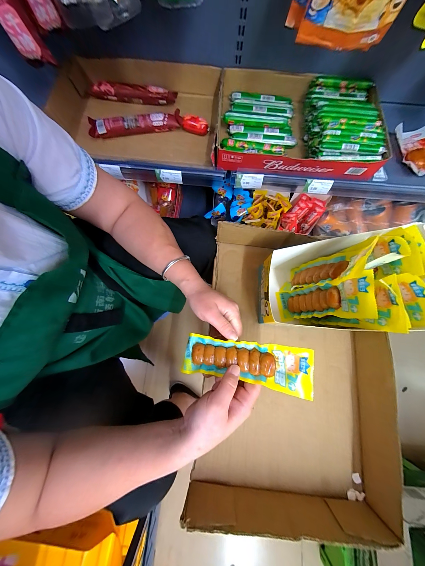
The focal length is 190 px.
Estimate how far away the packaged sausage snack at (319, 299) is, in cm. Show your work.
Edges: (278, 303), (374, 293)
Real span ≈ 14.9 cm
Span in the image = √((374 - 278)² + (303 - 293)²) = 97 px
Depth = focal length × real span / span in the image = 190 × 14.9 / 97 = 29.2 cm
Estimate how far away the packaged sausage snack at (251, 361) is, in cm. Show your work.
Edges: (185, 350), (313, 375)
Real span ≈ 17.7 cm
Span in the image = √((313 - 185)² + (375 - 350)²) = 130 px
Depth = focal length × real span / span in the image = 190 × 17.7 / 130 = 25.9 cm
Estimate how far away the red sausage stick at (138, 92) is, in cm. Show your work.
Edges: (89, 89), (176, 98)
Real span ≈ 24.7 cm
Span in the image = √((176 - 89)² + (98 - 89)²) = 87 px
Depth = focal length × real span / span in the image = 190 × 24.7 / 87 = 53.9 cm
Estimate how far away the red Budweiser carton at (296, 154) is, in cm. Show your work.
Edges: (216, 122), (389, 137)
Real span ≈ 46.5 cm
Span in the image = √((389 - 216)² + (137 - 122)²) = 174 px
Depth = focal length × real span / span in the image = 190 × 46.5 / 174 = 50.8 cm
